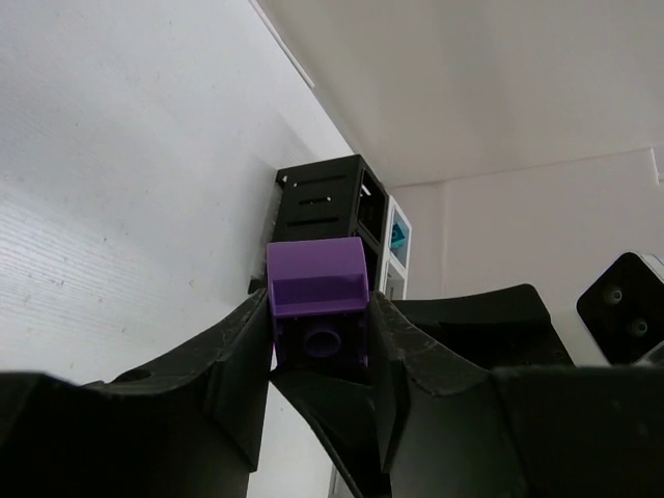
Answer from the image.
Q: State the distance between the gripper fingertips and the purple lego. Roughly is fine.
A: 0.02m
